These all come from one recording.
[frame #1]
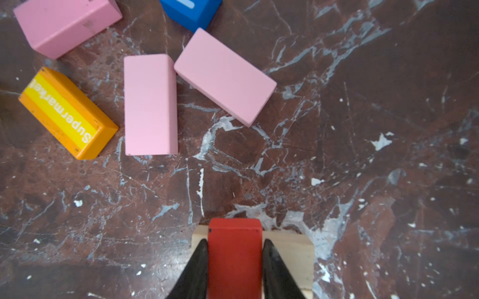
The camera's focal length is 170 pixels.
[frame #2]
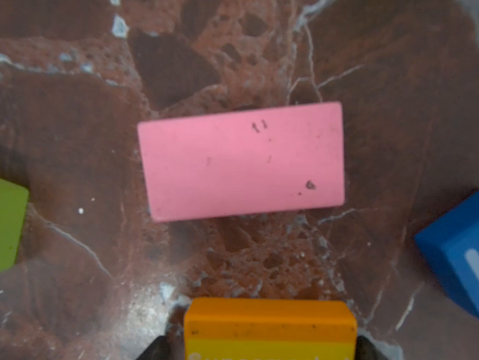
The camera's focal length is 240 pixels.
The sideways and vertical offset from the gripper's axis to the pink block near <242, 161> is 0 centimeters left and 7 centimeters up.
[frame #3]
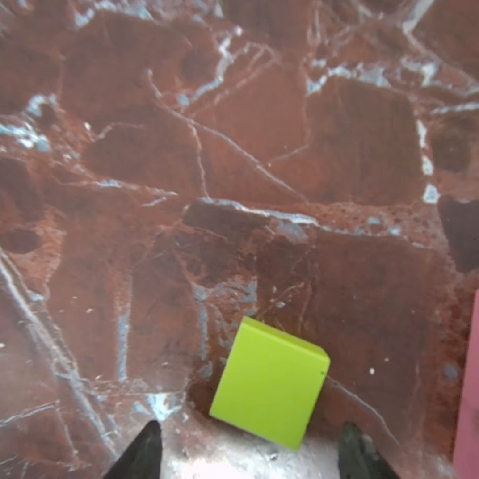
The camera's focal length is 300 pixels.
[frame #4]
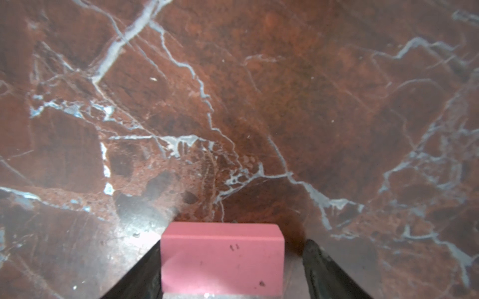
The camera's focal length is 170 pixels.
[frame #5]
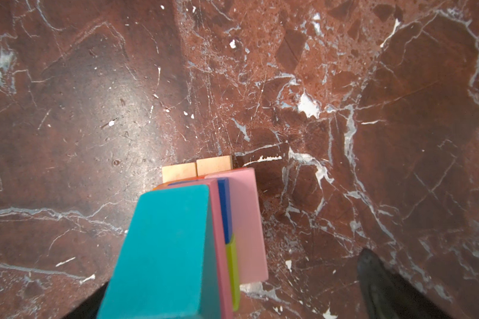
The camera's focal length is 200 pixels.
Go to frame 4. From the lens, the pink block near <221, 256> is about 8 centimeters away.
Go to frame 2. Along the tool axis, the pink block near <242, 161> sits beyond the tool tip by 1 centimeter.
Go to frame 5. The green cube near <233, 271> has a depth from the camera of 10 centimeters.
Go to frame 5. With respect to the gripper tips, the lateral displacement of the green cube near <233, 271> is 1 centimeter left.
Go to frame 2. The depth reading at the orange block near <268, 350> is 8 centimeters.
